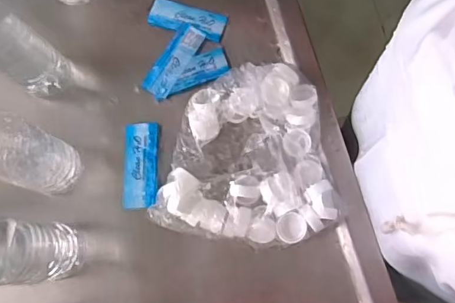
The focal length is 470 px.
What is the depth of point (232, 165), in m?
0.485
